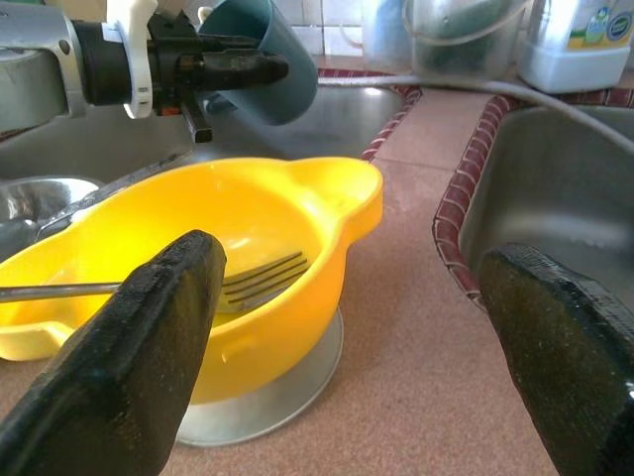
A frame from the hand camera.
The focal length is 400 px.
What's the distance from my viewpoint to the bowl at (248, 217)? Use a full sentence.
The distance between the lens and the bowl at (248, 217) is 19 cm.
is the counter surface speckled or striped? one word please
speckled
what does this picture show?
a yellow bowl with a fork in it sits on a counter by metal sinks, with dark gripper fingers in front and another gripper holding a bluish cup behind.
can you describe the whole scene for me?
it's a kitchen counter with metal sink basins edged in dark red trim. a yellow bowl with a fork inside rests on a round metallic piece, and a robotic gripper at the upper left is holding a bluish-green cup. there are some containers along the back, and two dark gripper fingers poke in from the bottom and right.
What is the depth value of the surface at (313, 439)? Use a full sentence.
The photo places the surface at (313, 439) at a depth of 14 cm.
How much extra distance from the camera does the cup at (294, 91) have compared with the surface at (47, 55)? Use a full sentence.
The cup at (294, 91) is farther from the camera than the surface at (47, 55) by 12 cm.
